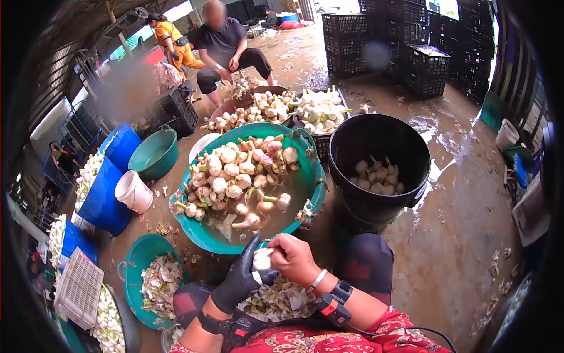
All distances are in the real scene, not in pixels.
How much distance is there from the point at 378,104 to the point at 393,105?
143 mm

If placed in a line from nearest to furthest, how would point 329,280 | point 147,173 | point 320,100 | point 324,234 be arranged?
1. point 329,280
2. point 324,234
3. point 320,100
4. point 147,173

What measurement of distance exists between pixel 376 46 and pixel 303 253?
6.184 feet

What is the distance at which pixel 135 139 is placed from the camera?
1.418 meters

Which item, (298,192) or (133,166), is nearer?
(298,192)

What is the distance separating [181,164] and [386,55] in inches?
85.10

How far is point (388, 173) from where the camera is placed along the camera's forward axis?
664mm

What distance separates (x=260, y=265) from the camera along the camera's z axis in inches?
11.72

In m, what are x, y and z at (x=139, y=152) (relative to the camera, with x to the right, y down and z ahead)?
(-1.350, -0.169, 1.327)

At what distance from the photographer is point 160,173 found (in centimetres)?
128.2

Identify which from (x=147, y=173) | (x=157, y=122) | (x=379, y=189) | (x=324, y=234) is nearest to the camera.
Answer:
(x=379, y=189)

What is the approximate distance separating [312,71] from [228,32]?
0.978 metres

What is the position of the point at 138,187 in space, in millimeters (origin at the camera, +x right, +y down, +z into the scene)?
(-1029, 123, 1005)

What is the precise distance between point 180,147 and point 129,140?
619 mm

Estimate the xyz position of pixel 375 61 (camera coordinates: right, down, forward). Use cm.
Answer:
(93.9, -107.7, 137.6)

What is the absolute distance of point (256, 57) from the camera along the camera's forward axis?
1.321m

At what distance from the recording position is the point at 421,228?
2.111 feet

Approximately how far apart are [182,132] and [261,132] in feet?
3.809

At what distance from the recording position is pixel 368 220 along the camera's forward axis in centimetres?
53.0

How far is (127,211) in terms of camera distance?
100.1 centimetres

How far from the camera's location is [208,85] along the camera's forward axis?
1.367 m

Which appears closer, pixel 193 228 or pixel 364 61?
pixel 193 228

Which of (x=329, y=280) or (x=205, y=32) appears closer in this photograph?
(x=329, y=280)
